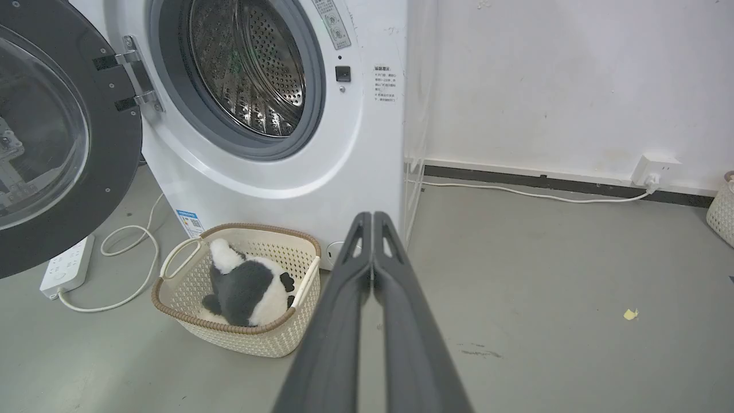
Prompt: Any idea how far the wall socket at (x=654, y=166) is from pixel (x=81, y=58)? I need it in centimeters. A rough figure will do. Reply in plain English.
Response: Looks like 137 centimeters.

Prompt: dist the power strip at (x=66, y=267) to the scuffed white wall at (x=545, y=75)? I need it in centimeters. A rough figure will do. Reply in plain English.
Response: roughly 145 centimeters

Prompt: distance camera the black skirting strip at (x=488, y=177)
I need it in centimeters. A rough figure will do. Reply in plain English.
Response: It's about 101 centimeters away.

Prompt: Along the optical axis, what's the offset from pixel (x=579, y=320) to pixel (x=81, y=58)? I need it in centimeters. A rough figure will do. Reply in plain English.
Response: -15 centimeters.

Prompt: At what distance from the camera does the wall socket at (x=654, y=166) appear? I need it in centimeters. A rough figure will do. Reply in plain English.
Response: The depth is 80 centimeters.

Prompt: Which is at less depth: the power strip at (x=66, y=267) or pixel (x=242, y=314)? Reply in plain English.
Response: The nearer one is pixel (x=242, y=314).

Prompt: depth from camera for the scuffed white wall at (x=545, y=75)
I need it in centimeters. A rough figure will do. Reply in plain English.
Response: Roughly 78 centimeters from the viewpoint.

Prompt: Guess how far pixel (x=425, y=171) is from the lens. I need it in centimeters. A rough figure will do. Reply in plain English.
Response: About 105 centimeters.

